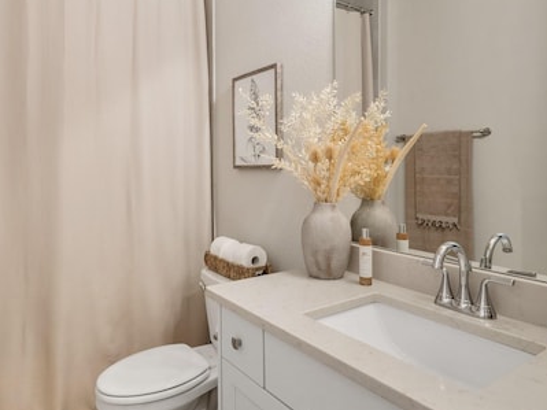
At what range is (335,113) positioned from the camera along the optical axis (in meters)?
1.27

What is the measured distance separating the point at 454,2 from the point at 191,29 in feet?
4.35

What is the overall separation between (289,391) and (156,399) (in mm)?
633

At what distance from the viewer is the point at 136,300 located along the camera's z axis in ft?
6.00

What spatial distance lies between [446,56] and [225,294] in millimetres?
929

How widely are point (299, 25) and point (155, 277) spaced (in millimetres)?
1351

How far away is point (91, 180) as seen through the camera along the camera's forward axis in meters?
1.66

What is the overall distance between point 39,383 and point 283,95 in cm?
164

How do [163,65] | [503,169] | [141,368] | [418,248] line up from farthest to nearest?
1. [163,65]
2. [141,368]
3. [418,248]
4. [503,169]

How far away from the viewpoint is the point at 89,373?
67.5 inches

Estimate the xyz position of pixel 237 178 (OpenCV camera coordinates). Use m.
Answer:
(-0.18, -0.14, 1.85)

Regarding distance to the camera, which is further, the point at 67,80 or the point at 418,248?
the point at 67,80

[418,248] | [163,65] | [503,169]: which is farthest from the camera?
[163,65]

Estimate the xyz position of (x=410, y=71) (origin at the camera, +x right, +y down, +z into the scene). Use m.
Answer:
(0.41, -0.41, 1.16)

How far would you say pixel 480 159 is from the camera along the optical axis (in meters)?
1.04

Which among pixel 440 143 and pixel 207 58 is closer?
pixel 440 143

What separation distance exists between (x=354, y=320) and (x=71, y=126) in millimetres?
1412

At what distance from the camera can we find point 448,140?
1097 mm

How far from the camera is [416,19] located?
113 centimetres

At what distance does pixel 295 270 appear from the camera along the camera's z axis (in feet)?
4.60

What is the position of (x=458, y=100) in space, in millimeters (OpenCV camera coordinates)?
(506, -293, 1066)

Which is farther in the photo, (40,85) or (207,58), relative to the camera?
(207,58)

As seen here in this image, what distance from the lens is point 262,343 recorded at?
97cm
